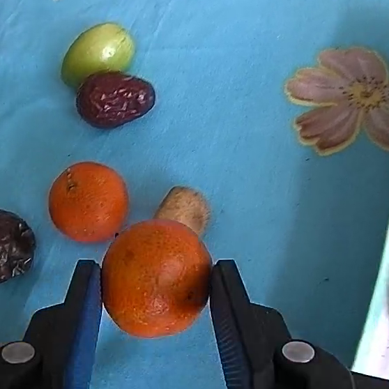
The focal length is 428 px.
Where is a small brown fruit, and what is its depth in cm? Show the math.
Location: (183, 207)
Edge pixels: (163, 198), (209, 218)
Span in pixels = sqrt((209 - 163)^2 + (218 - 198)^2) = 50 px
Actual span ≈ 2.1 cm
Distance = focal length * actual span / span in pixels = 428 * 2.1 / 50 = 18.0 cm
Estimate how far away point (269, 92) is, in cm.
21.6
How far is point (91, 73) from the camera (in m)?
0.261
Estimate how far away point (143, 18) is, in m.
0.297
